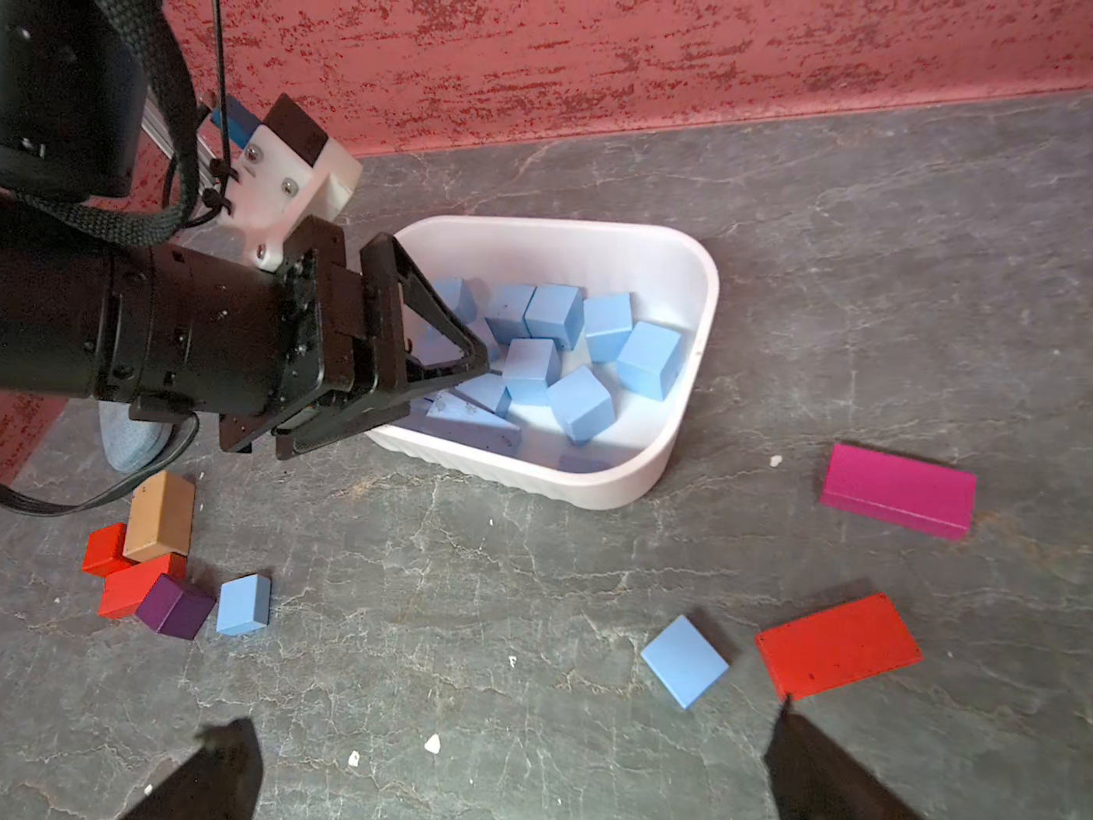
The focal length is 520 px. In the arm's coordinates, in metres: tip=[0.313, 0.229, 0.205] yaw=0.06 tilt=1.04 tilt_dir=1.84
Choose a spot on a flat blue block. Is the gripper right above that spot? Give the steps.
Flat blue block: at (685, 662)
Where the gripper would land: (638, 781)
Error right in the image ≈ 0.029 m
Error up in the image ≈ 0.046 m
Image right, in the arm's axes = (cos(yaw), sin(yaw)) = (cos(0.06), sin(0.06)) = (0.998, 0.060)
Image up, in the arm's axes = (-sin(yaw), cos(yaw)) = (-0.060, 0.998)
Move = error right * image right + error up * image up = 0.029 * (0.998, 0.060) + 0.046 * (-0.060, 0.998) = (0.026, 0.048) m
New position = tip + move = (0.313, 0.229) + (0.026, 0.048) = (0.339, 0.277) m
Length of the move = sqrt(0.026^2 + 0.048^2) = 0.055 m
Lined up (within 0.02 m)? 0.055 >= 0.02, so no
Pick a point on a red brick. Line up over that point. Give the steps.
Red brick: at (837, 644)
Where the gripper would land: (638, 781)
Error right in the image ≈ 0.096 m
Error up in the image ≈ 0.050 m
Image right, in the arm's axes = (cos(yaw), sin(yaw)) = (cos(0.06), sin(0.06)) = (0.998, 0.060)
Image up, in the arm's axes = (-sin(yaw), cos(yaw)) = (-0.060, 0.998)
Move = error right * image right + error up * image up = 0.096 * (0.998, 0.060) + 0.050 * (-0.060, 0.998) = (0.093, 0.056) m
New position = tip + move = (0.313, 0.229) + (0.093, 0.056) = (0.406, 0.285) m
Length of the move = sqrt(0.093^2 + 0.056^2) = 0.109 m
Lined up already (within 0.02 m)? 0.109 >= 0.02, so no
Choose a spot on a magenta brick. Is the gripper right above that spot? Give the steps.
Magenta brick: at (900, 491)
Where the gripper would land: (638, 781)
Error right in the image ≈ 0.141 m
Error up in the image ≈ 0.115 m
Image right, in the arm's axes = (cos(yaw), sin(yaw)) = (cos(0.06), sin(0.06)) = (0.998, 0.060)
Image up, in the arm's axes = (-sin(yaw), cos(yaw)) = (-0.060, 0.998)
Move = error right * image right + error up * image up = 0.141 * (0.998, 0.060) + 0.115 * (-0.060, 0.998) = (0.134, 0.123) m
New position = tip + move = (0.313, 0.229) + (0.134, 0.123) = (0.447, 0.352) m
Length of the move = sqrt(0.134^2 + 0.123^2) = 0.182 m
Lined up (within 0.02 m)? 0.182 >= 0.02, so no
